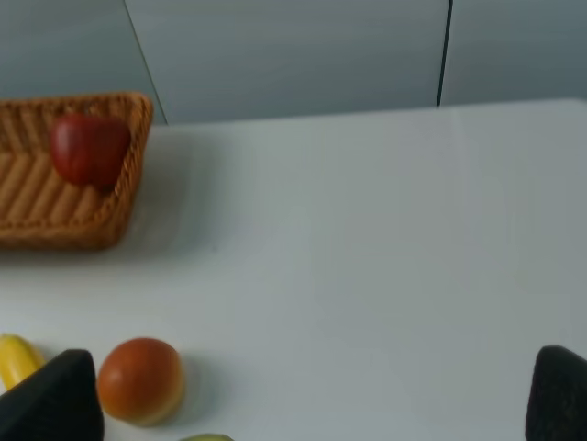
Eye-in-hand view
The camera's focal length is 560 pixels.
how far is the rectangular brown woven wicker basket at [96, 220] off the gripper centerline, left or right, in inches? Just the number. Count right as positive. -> -6.5
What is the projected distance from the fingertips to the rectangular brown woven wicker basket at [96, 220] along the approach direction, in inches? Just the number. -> 14.2
